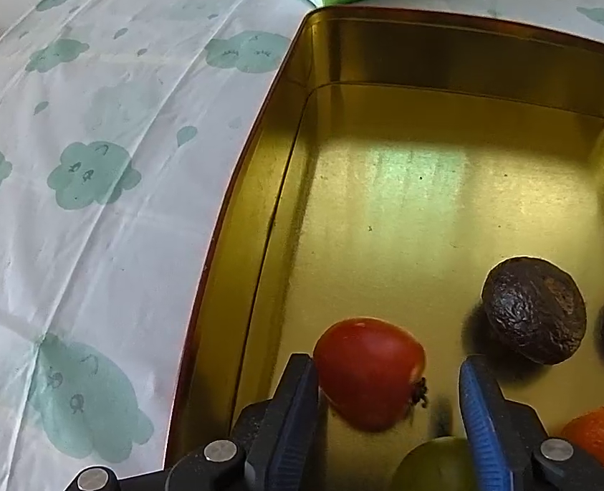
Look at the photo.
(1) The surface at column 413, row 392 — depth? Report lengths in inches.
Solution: 4.6 in
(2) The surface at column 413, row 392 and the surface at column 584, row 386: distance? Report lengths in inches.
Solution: 2.8 in
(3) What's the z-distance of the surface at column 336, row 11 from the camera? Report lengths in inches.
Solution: 7.1 in
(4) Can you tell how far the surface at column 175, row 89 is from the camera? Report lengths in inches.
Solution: 9.4 in
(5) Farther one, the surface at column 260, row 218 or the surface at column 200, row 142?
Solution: the surface at column 200, row 142
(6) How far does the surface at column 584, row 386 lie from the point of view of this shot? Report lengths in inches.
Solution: 5.1 in
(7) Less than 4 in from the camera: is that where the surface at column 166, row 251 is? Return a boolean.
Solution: false
